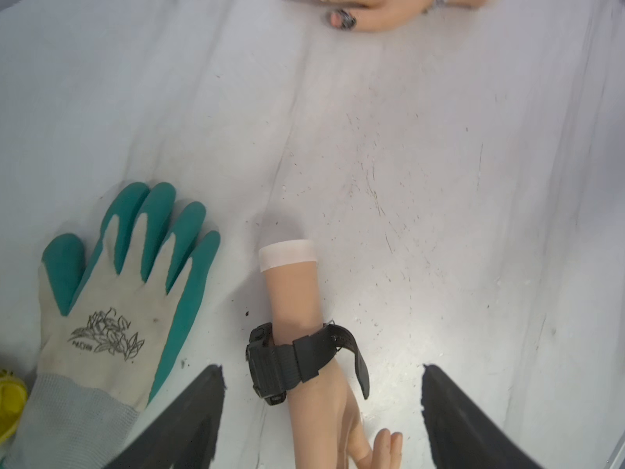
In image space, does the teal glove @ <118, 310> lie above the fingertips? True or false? True.
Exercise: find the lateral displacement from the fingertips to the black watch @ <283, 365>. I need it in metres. About 0.028 m left, I think.
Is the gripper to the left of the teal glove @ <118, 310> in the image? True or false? False.
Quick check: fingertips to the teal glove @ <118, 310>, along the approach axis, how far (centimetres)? Still 9.5 cm.
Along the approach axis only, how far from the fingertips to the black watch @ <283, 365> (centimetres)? The black watch @ <283, 365>: 5.7 cm.
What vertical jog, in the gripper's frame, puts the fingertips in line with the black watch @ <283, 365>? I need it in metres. The gripper should go 0.067 m down.
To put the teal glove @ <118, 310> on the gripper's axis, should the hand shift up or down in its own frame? Move down.
